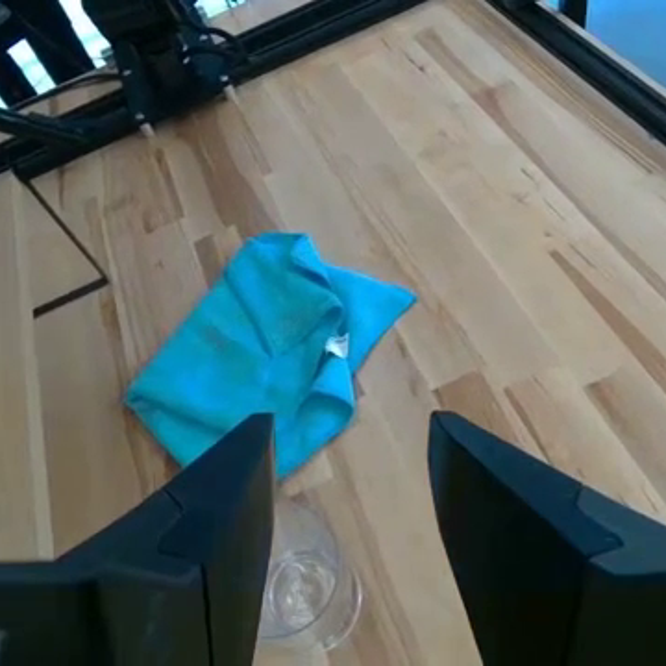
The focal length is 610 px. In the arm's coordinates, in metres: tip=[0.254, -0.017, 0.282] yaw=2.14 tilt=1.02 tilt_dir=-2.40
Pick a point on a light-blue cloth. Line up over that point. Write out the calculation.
Light-blue cloth: at (246, 361)
Going straight down, the gripper lands: below the image
Offset right in the image ~ -0.133 m
Offset up in the image ~ 0.219 m
Image right, in the arm's axes = (cos(yaw), sin(yaw)) = (cos(2.14), sin(2.14)) = (-0.539, 0.842)
Image up, in the arm's axes = (-sin(yaw), cos(yaw)) = (-0.842, -0.539)
Move = offset right * image right + offset up * image up = -0.133 * (-0.539, 0.842) + 0.219 * (-0.842, -0.539) = (-0.113, -0.230) m
Target = tip + move = (0.254, -0.017) + (-0.113, -0.230) = (0.141, -0.247) m
Length of the move = sqrt((-0.113)**2 + (-0.230)**2) = 0.256 m
Lined up before moving (within 0.02 m)? 0.256 >= 0.02, so no
